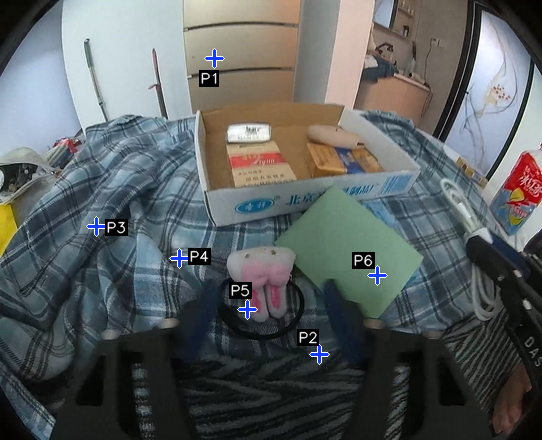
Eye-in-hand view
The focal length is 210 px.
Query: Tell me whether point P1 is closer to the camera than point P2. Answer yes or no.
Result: No
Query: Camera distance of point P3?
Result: Around 13.8 centimeters
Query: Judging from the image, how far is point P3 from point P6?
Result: Around 23.3 centimeters
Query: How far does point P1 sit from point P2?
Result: Around 104.4 centimeters
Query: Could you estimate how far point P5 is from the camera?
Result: Around 12.7 centimeters
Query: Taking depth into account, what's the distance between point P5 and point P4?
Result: Around 6.6 centimeters
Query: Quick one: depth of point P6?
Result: Around 13.0 centimeters
